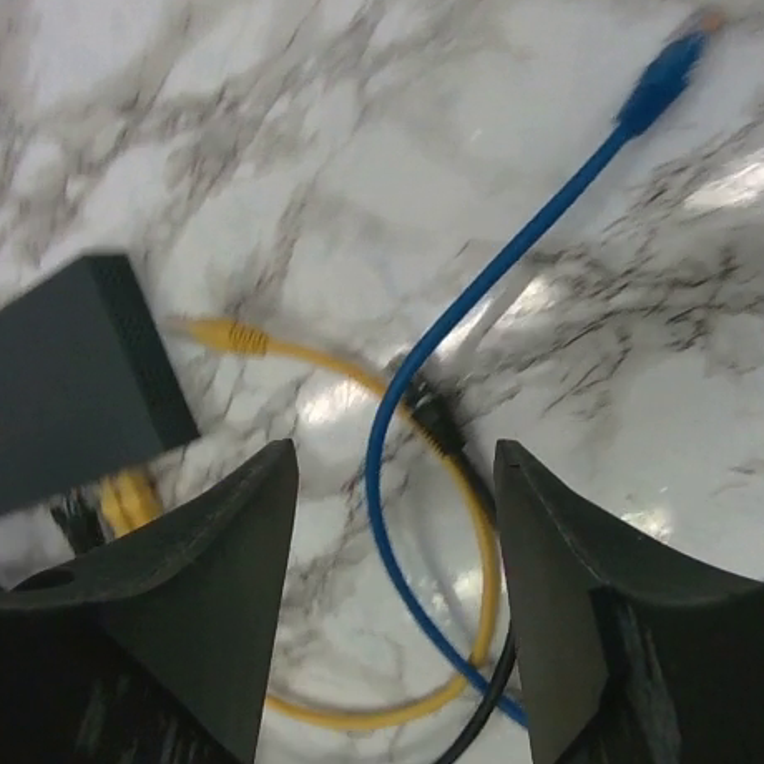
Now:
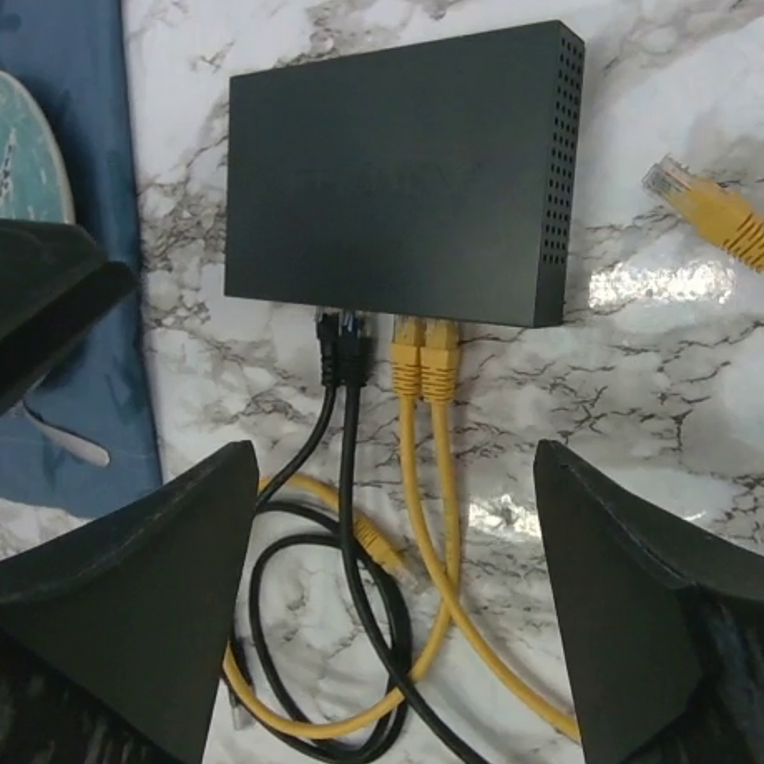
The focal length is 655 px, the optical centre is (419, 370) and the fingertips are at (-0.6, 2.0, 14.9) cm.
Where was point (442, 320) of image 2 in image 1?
[123, 474]
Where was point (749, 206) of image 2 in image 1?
[231, 323]
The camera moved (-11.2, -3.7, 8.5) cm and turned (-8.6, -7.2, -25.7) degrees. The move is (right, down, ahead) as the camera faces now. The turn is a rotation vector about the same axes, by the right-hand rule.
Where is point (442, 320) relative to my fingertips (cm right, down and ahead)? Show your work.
In image 1: (123, 474)
Lens distortion: small
Without the rotation = (123, 474) rotated by (8.6, 7.2, 25.7) degrees = (221, 261)
Shift in x = 221 - 442 = -221 px
Pixels from centre = 221 - 419 = -198 px
Depth = (focal length * move right - pixels from centre * move ahead) / shift = (655 * (-11.2) - (-198) * 8.5) / (-221) = (-7336 - (-1683)) / (-221) = -5653 / (-221) = 25.6 cm
Right of the camera = (x - centre x) * depth / focal length = (442 - 419) * 25.6 / 655 = 0.9 cm
Down from the camera = (y - centre y) * depth / focal length = (320 - 370) * 25.6 / 655 = -2.0 cm
From the fingertips = (right, down, depth) - fingertips = (0.9, -2.0, 25.6) - (-0.6, 2.0, 14.9) = (1.5, -4.0, 10.7) cm
Would closing now pinch that exact spot? no
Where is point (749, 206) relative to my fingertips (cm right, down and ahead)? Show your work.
In image 1: (231, 323)
Lens distortion: small
Without the rotation = (231, 323) rotated by (8.6, 7.2, 25.7) degrees = (371, 168)
Shift in x = 371 - 749 = -378 px
Pixels from centre = 371 - 419 = -48 px
Depth = (focal length * move right - pixels from centre * move ahead) / shift = (655 * (-11.2) - (-48) * 8.5) / (-378) = (-7336 - (-408)) / (-378) = -6928 / (-378) = 18.3 cm
Right of the camera = (x - centre x) * depth / focal length = (749 - 419) * 18.3 / 655 = 9.2 cm
Down from the camera = (y - centre y) * depth / focal length = (206 - 370) * 18.3 / 655 = -4.6 cm
From the fingertips = (right, down, depth) - fingertips = (9.2, -4.6, 18.3) - (-0.6, 2.0, 14.9) = (9.8, -6.6, 3.4) cm
Would closing now pinch that exact spot? no
